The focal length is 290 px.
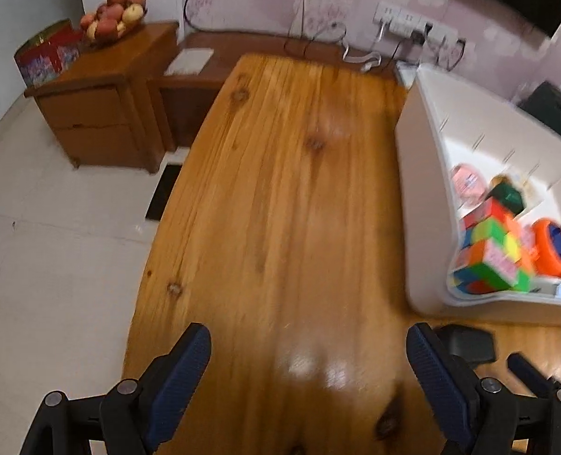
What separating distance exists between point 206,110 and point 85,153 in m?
0.55

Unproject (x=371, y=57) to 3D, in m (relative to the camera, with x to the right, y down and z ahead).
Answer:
(0.328, -0.653, 0.917)

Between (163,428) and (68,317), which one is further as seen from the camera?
(68,317)

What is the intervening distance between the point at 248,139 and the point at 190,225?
0.347 ft

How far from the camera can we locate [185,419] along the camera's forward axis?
15.4 cm

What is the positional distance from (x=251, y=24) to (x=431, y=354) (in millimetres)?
1215

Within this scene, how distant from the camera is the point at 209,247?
215 millimetres

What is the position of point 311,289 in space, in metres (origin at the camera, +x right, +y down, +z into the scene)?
(0.022, 0.045, 0.206)

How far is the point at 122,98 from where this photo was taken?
2.316ft

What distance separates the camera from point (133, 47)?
695 mm

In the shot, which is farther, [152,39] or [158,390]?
[152,39]

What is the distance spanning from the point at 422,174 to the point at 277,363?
0.579 feet

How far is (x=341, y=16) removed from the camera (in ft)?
2.79

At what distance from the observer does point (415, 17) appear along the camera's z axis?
77.2 cm

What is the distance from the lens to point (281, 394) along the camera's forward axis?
0.17 metres

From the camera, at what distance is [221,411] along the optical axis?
0.16 metres

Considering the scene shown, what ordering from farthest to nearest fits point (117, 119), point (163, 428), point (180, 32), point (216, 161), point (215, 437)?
point (180, 32) → point (117, 119) → point (216, 161) → point (215, 437) → point (163, 428)

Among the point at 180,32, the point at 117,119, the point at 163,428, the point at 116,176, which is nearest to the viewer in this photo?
the point at 163,428

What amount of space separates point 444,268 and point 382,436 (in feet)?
0.42

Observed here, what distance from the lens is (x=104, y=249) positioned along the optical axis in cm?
87.9

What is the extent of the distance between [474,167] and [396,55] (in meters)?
0.93

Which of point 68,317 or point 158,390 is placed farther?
point 68,317

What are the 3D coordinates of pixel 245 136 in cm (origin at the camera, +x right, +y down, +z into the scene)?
(-3.5, -8.9, 27.4)
